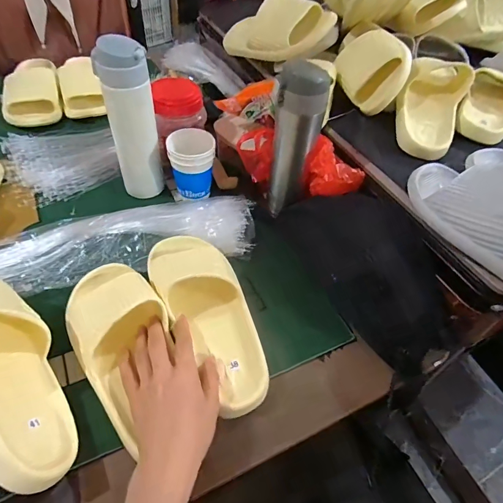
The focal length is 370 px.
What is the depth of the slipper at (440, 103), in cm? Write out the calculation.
Opposite edges: (446, 61), (412, 156)
Actual size across the line of sight ≈ 16.3 cm
Apparent size = √((446 - 412)² + (156 - 61)²) = 101 px
Depth = focal length · actual size / apparent size = 370 · 16.3 / 101 = 59.7 cm
